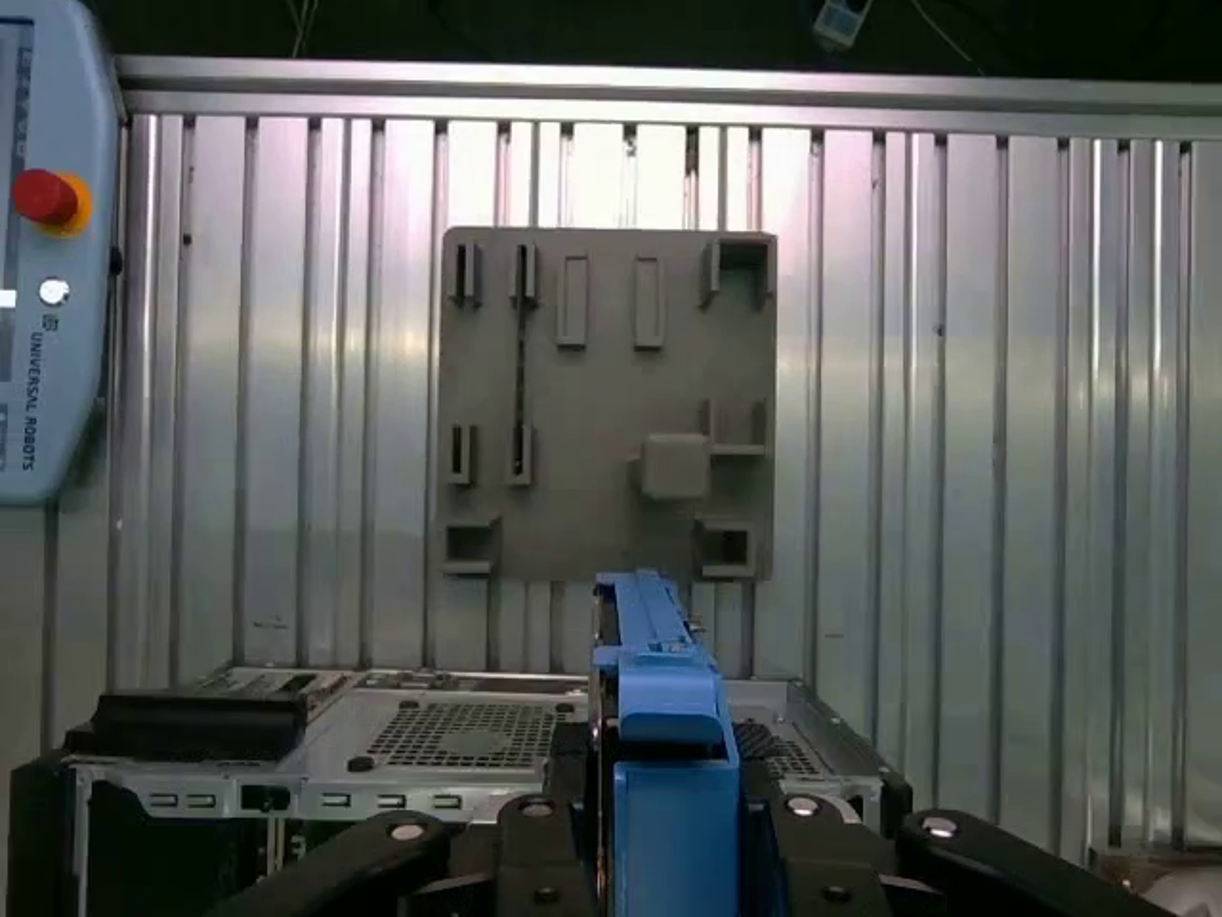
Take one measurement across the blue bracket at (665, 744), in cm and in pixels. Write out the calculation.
Physical size ≈ 2.1 cm
Edge pixels: (618, 749), (734, 739)
Size in pixels = sqrt((734 - 618)^2 + (749 - 739)^2) = 116 px
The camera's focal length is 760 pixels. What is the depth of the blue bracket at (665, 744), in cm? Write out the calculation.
Distance from the camera = focal length * physical size / size in pixels = 760 * 2.1 / 116 = 13.8 cm
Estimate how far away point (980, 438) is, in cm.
48.1
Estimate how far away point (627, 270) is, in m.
0.469
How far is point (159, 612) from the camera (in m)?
0.474
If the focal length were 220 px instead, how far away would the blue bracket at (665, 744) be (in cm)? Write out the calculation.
Distance from the camera = focal length * physical size / size in pixels = 220 * 2.1 / 116 = 4.0 cm
